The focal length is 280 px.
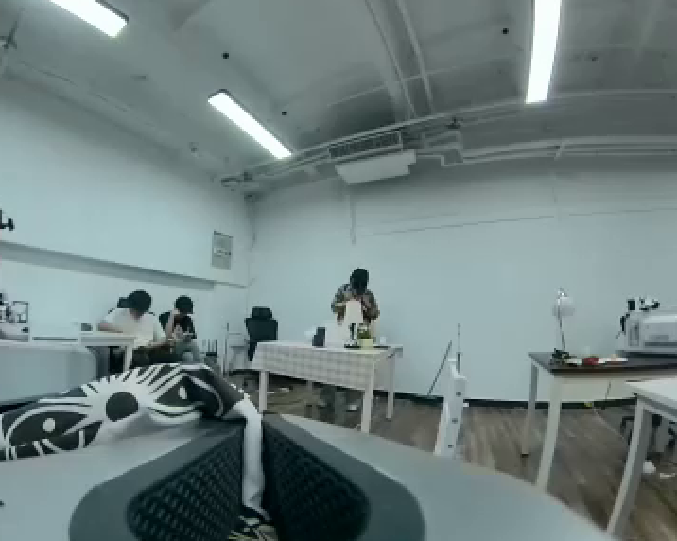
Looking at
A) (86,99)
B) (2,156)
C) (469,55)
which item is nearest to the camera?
(2,156)

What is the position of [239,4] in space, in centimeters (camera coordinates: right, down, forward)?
(-66.7, -222.3, 172.9)

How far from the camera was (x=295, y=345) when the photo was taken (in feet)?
7.650

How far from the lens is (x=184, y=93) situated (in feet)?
8.198

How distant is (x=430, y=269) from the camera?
361.3 centimetres

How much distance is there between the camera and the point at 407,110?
3269 millimetres

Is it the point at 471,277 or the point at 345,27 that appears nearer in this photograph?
the point at 345,27

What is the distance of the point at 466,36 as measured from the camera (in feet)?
7.828

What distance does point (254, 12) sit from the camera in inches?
72.07

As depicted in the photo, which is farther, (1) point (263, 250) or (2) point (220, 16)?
(1) point (263, 250)

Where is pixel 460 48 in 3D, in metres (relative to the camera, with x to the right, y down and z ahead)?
(1.387, -2.237, 2.527)

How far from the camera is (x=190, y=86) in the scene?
2.413 m

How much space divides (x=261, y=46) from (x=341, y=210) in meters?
2.426

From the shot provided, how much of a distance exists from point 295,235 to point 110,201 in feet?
8.813

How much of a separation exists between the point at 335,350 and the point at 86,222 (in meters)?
2.723

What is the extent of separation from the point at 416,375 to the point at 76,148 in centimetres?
465.4

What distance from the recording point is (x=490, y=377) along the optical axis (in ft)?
10.337

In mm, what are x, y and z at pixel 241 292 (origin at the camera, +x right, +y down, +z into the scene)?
(-1552, 360, 4359)

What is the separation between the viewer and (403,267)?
3728mm

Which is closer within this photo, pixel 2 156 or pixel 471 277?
pixel 2 156

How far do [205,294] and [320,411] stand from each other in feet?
7.322

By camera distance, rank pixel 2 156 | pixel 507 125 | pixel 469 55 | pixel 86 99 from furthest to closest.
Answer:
1. pixel 507 125
2. pixel 469 55
3. pixel 86 99
4. pixel 2 156

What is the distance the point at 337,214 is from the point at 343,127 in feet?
4.008
